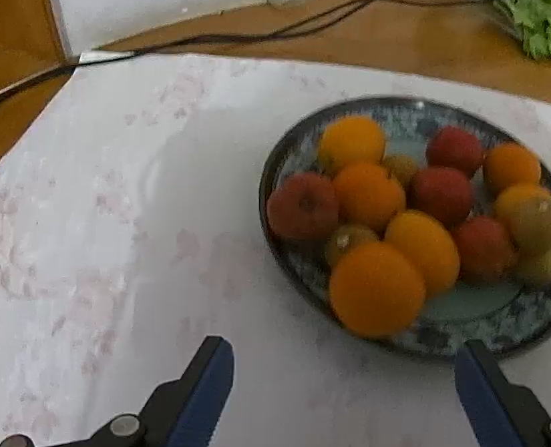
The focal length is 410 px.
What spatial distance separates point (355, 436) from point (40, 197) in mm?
215

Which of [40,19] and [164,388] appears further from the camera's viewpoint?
[40,19]

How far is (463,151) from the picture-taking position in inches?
7.86

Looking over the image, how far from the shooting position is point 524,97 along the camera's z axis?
29.8 cm

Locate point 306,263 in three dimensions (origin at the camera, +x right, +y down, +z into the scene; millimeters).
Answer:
(14, 18, 178)

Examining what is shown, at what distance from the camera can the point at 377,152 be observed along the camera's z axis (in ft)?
0.651

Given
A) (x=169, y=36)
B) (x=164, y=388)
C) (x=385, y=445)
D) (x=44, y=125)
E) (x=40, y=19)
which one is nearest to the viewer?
(x=164, y=388)

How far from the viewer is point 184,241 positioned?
0.201 meters

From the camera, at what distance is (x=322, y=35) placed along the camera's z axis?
35.6 centimetres

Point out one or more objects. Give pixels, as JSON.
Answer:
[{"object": "oval patterned plate", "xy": [498, 343]}]

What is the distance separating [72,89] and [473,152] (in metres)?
0.303

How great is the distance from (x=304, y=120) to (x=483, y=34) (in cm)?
30.4

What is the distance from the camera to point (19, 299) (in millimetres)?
179

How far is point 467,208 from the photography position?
0.182 meters

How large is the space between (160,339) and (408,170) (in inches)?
5.63

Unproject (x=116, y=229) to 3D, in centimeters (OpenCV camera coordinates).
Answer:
(-8.4, 0.3, 20.5)

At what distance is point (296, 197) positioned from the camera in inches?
6.53
